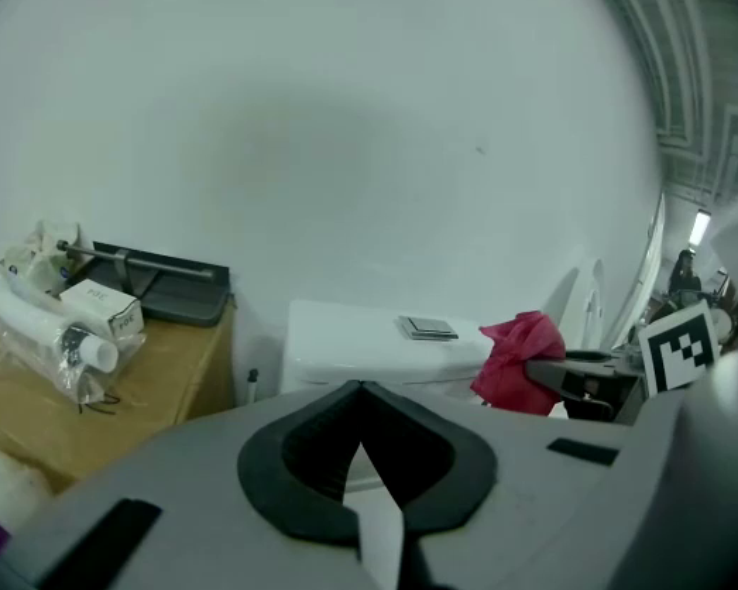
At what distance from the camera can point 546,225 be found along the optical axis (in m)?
0.495

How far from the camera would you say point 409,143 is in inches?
12.40

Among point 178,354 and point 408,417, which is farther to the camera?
point 178,354

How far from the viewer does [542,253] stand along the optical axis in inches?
21.08

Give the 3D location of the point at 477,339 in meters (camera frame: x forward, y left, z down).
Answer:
(0.336, -0.181, 0.076)

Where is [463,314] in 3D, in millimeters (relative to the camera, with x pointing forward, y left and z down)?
(532, -245, 52)

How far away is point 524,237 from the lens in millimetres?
485

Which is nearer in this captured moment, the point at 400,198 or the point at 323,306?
the point at 323,306

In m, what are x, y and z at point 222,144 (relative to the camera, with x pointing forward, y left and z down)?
(0.235, 0.222, -0.226)

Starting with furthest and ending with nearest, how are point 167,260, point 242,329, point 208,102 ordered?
point 242,329 > point 167,260 > point 208,102

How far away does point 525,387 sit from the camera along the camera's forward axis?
210 millimetres

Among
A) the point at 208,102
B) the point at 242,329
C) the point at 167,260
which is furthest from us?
the point at 242,329

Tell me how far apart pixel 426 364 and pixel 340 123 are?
370mm

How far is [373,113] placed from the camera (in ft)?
0.907

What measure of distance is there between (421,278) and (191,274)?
446 millimetres

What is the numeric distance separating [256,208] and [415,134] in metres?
0.301

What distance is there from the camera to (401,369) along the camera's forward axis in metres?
0.230

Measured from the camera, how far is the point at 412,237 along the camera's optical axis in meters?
0.399

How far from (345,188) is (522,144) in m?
0.441

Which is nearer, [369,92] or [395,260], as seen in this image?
[369,92]

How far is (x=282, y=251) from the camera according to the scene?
0.344 meters

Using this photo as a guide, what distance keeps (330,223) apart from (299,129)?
0.531 ft

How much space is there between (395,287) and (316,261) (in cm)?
17.0
